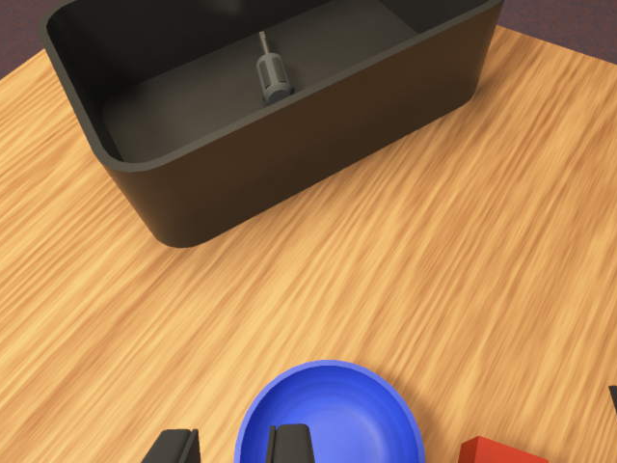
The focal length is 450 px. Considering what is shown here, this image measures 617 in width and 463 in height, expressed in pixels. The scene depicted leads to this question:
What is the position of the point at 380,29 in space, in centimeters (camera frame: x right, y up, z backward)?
(6.5, 18.3, -41.0)

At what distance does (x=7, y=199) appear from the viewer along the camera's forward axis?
1.128 feet

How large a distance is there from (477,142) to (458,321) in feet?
0.474

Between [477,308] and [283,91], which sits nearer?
[477,308]

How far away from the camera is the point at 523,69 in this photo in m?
0.377

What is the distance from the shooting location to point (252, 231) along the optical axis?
31.5 centimetres

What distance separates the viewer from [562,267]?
286 millimetres

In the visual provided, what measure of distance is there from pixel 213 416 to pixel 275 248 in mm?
110

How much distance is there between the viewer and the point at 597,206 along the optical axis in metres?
0.307

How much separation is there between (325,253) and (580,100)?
0.789 ft

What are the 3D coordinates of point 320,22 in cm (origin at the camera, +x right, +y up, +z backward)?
(1.1, 19.3, -42.1)

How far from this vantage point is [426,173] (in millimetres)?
330

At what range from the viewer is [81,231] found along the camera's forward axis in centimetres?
32.4

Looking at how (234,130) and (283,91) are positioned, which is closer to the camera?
(234,130)

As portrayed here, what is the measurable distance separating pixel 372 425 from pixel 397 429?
1.5 centimetres

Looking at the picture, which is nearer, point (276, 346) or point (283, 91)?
point (276, 346)

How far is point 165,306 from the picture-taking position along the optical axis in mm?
291

